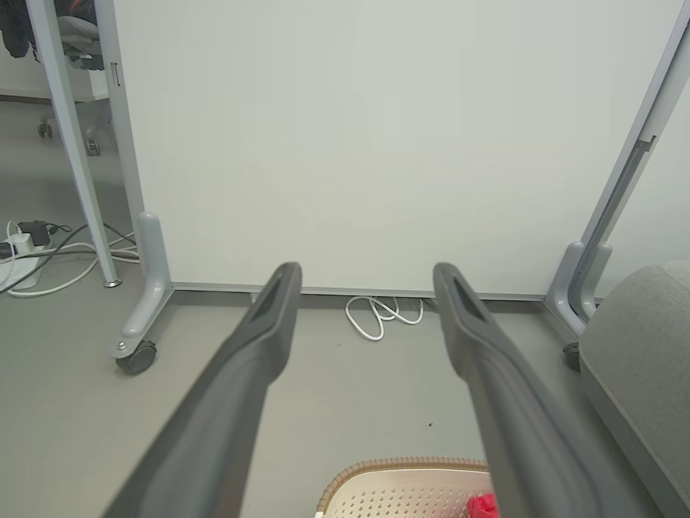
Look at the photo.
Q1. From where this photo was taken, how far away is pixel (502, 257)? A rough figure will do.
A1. The camera is 0.80 m from pixel (502, 257).

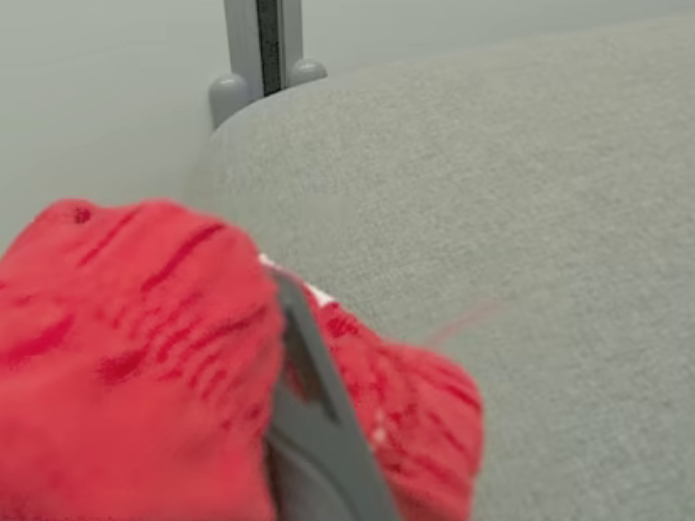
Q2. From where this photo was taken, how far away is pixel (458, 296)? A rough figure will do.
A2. The camera is 0.34 m from pixel (458, 296).

